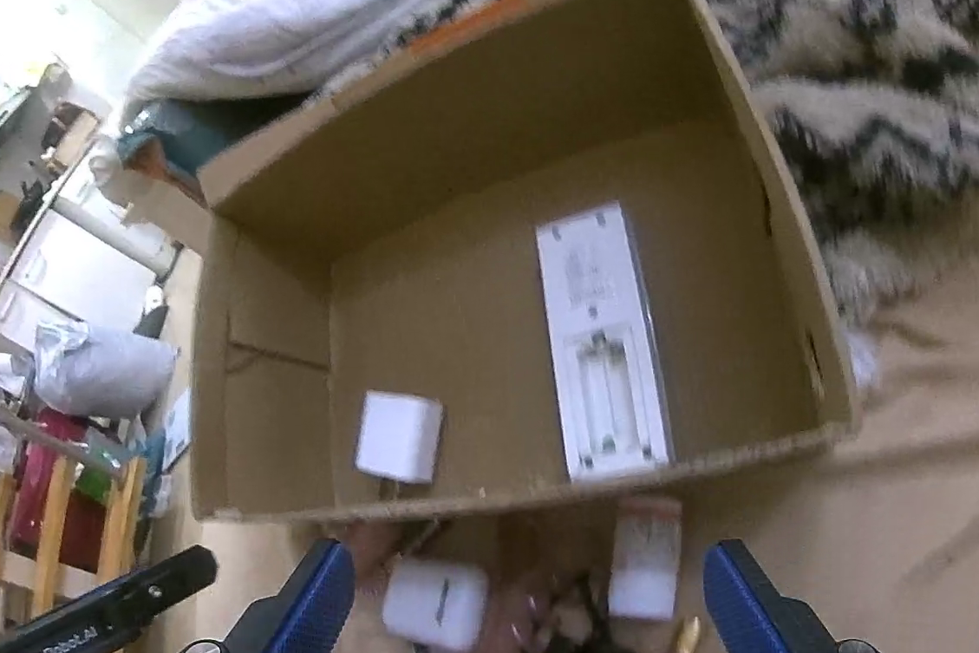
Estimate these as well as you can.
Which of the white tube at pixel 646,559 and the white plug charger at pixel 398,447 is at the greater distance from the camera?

the white plug charger

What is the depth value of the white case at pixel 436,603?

about 229 mm

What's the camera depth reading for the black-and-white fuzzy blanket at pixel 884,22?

about 157 mm

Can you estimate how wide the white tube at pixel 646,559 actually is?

about 26 mm

